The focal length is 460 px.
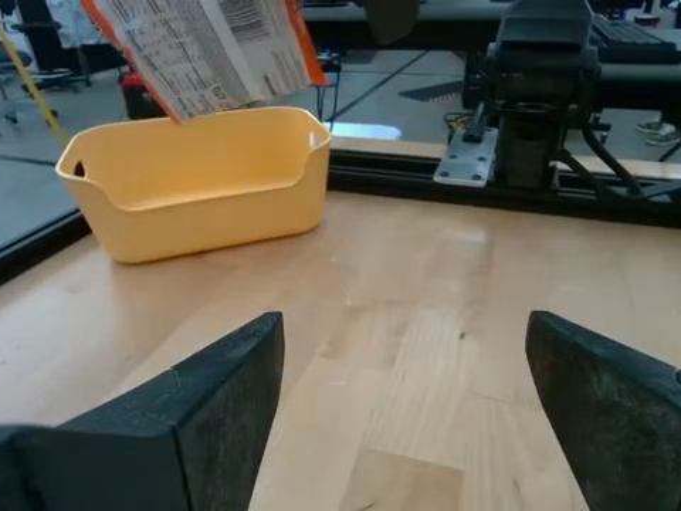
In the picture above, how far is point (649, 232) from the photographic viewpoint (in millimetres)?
372

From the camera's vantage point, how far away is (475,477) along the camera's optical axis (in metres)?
0.196

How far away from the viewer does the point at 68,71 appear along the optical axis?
4.938 meters

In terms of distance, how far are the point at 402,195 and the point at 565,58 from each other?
0.180m

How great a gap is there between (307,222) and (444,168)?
0.522ft

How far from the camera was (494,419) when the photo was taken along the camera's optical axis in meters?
0.222

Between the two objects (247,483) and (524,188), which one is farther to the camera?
(524,188)

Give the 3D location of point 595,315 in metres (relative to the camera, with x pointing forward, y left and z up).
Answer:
(0.284, -0.163, -0.039)

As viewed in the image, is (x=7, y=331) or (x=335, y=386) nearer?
(x=335, y=386)

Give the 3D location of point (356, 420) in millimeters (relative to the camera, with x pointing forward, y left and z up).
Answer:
(227, -8, -82)

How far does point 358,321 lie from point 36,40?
5.850 metres

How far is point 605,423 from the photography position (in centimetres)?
7.5

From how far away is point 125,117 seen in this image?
385.7cm

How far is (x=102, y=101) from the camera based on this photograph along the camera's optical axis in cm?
427.1

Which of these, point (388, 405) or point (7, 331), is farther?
point (7, 331)

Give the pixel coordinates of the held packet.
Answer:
(200, 51)

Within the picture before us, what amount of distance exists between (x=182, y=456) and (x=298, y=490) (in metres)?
0.155

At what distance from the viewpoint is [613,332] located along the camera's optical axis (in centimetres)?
27.0
